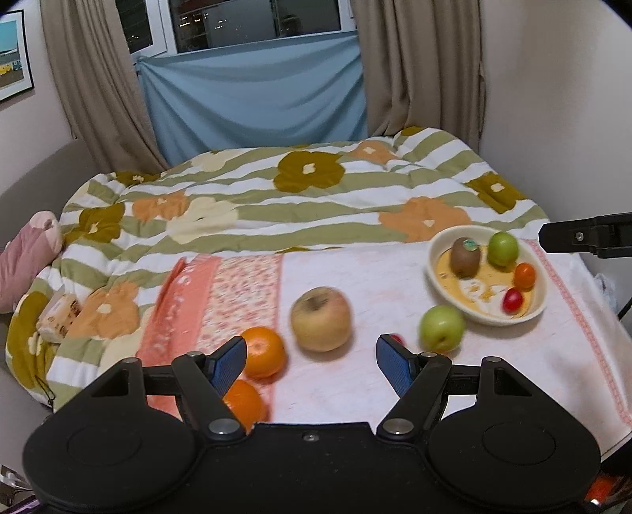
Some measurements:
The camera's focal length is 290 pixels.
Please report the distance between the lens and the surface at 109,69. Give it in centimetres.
About 90cm.

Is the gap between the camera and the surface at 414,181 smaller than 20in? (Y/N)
N

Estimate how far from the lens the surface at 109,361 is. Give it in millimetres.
Somewhere near 551mm.

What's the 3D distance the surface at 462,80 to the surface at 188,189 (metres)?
Around 1.41m, point to point.

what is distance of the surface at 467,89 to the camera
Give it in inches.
Looks like 44in.

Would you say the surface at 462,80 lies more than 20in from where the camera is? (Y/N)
Y

